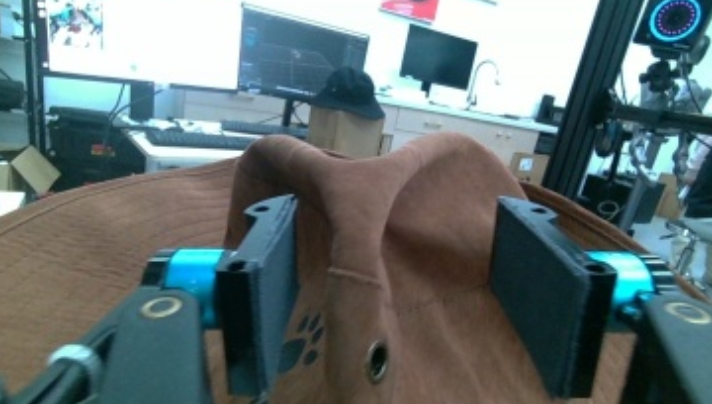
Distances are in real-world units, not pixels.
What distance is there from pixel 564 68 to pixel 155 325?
426.4 cm

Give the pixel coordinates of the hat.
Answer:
(380, 220)

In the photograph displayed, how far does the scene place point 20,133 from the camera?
95.13 inches

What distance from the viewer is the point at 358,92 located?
1.563m

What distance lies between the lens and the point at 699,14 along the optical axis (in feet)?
2.978

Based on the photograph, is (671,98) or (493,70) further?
(493,70)

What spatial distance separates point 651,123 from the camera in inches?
41.32

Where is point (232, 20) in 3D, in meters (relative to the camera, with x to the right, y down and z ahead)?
(-0.439, -0.642, 1.534)

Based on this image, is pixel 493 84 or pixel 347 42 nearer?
pixel 347 42

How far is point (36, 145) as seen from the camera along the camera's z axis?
2309 mm

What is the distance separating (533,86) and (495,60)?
1.495 feet

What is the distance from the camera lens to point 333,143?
1526mm

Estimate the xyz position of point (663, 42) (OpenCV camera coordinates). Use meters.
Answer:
(0.685, -0.354, 0.960)

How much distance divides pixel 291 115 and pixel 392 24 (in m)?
1.518

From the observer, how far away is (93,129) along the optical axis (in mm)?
2325

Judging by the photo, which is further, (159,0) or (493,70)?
(493,70)

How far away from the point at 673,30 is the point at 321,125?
1024 millimetres

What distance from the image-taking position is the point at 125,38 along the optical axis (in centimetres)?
137.0
